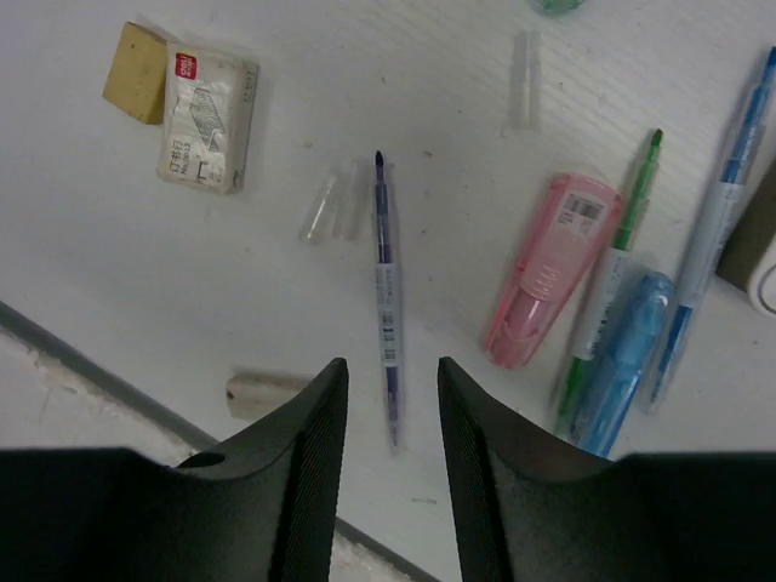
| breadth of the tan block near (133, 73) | 2.3cm |
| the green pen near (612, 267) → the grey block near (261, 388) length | 16.7cm |
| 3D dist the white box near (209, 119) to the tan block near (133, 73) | 3.7cm |
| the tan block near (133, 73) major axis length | 3.3cm |
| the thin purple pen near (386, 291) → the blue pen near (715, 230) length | 13.2cm |
